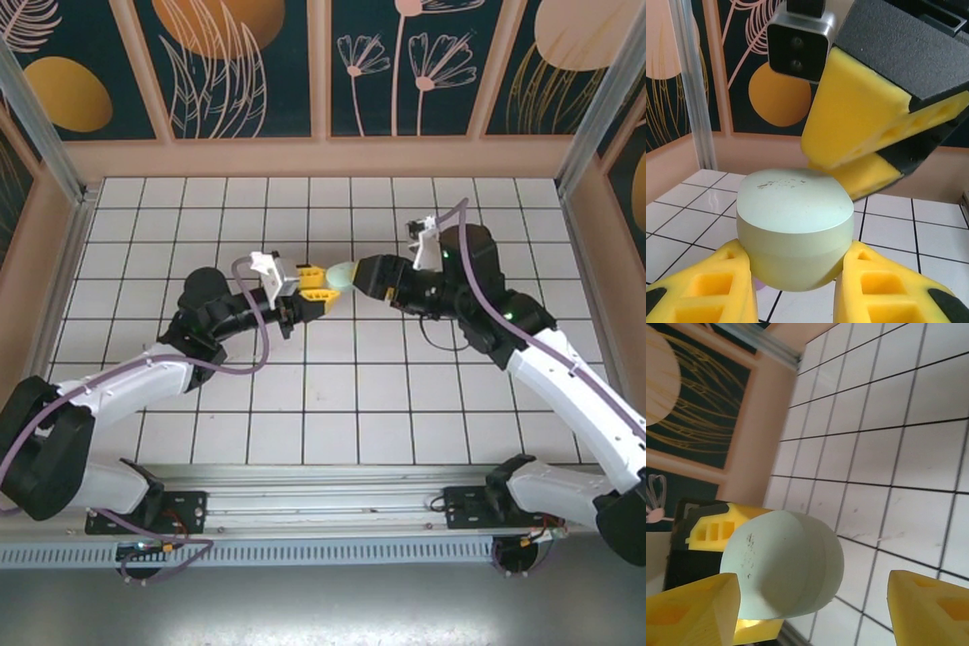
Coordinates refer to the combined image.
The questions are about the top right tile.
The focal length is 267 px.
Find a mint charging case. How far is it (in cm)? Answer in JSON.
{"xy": [795, 222], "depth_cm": 7.5}
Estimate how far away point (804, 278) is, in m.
0.08
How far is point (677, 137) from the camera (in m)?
0.75
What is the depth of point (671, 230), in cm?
54.8
